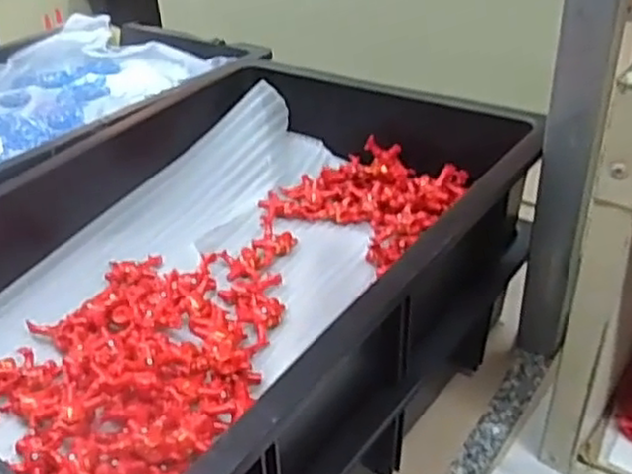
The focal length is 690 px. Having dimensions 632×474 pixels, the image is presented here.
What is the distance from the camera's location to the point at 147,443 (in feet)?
1.21

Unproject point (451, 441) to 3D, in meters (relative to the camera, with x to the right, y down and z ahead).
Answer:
(0.094, 0.148, 0.517)

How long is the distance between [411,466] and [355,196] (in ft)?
0.72

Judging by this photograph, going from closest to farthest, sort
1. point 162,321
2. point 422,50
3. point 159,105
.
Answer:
point 162,321 → point 159,105 → point 422,50

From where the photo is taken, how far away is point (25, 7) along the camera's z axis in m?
1.24

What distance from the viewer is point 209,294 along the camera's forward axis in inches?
20.17

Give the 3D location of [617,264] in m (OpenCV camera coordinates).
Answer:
(0.159, 0.015, 0.398)

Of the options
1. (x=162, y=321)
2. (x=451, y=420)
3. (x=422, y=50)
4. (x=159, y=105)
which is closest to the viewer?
(x=162, y=321)

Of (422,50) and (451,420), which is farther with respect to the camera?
(422,50)

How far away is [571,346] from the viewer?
0.44 m

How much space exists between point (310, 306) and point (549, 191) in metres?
0.18

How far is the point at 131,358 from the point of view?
429 millimetres

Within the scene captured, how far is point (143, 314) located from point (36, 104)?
1.168 feet

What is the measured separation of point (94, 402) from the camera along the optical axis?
0.40m

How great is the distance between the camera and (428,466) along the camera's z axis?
500mm

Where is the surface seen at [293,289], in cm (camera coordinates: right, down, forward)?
(-2.0, 3.9, 51.5)

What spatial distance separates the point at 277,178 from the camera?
0.63 metres

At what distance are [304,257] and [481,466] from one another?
0.639ft

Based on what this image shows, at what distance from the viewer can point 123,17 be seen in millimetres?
1322

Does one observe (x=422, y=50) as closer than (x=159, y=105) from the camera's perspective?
No

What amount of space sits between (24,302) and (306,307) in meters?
0.21

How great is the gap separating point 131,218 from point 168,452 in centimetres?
25.1
